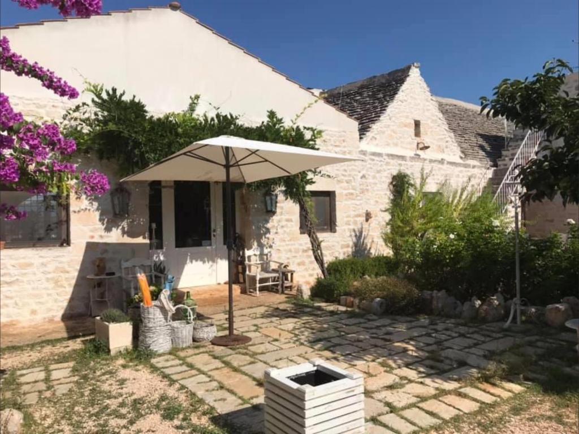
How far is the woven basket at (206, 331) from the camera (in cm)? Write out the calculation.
Endpoints: (192, 331), (217, 331)
Physical span ~ 31.5 cm
Apparent span = 217 - 192 = 25 px
Focal length ~ 450 px
Depth = focal length * physical span / apparent span = 450 * 31.5 / 25 = 567.0 cm
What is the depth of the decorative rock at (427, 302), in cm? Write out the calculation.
Endpoints: (427, 290), (426, 314)
Physical span ~ 39.4 cm
Apparent span = sqrt((427 - 426)**2 + (314 - 290)**2) = 24 px
Depth = focal length * physical span / apparent span = 450 * 39.4 / 24 = 738.8 cm
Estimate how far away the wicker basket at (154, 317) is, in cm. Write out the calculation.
Endpoints: (140, 315), (167, 315)
Physical span ~ 32.1 cm
Apparent span = 167 - 140 = 27 px
Depth = focal length * physical span / apparent span = 450 * 32.1 / 27 = 535.0 cm
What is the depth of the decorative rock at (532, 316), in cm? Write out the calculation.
Endpoints: (521, 314), (544, 314)
Physical span ~ 32.5 cm
Apparent span = 544 - 521 = 23 px
Depth = focal length * physical span / apparent span = 450 * 32.5 / 23 = 635.9 cm
